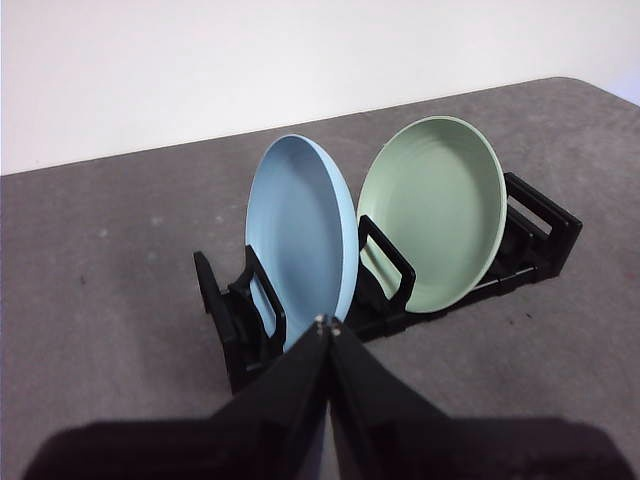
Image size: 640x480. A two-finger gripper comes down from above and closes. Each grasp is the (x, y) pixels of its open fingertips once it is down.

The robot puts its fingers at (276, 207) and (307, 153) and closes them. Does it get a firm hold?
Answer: No

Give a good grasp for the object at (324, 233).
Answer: [[239, 190], [343, 168]]

